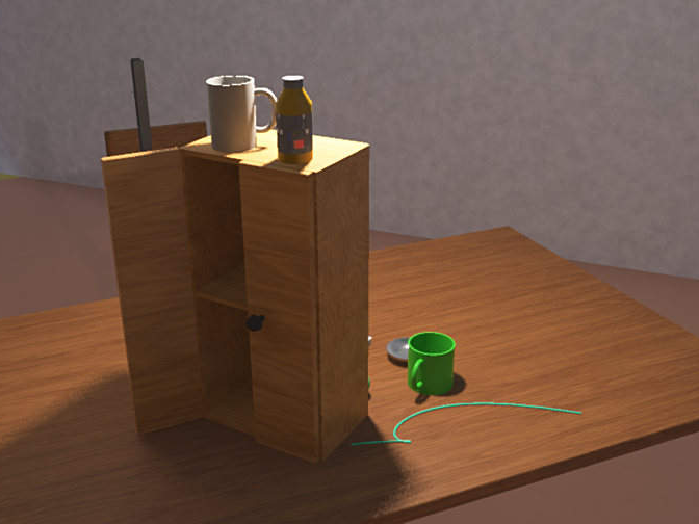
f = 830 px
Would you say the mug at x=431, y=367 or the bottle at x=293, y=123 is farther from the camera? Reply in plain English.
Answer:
My answer is the mug.
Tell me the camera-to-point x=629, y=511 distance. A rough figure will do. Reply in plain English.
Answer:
It's roughly 2.5 m from the lens.
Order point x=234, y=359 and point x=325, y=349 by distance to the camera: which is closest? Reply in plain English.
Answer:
Point x=325, y=349 is nearer.
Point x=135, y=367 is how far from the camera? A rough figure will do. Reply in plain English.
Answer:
About 1.4 m from the camera.
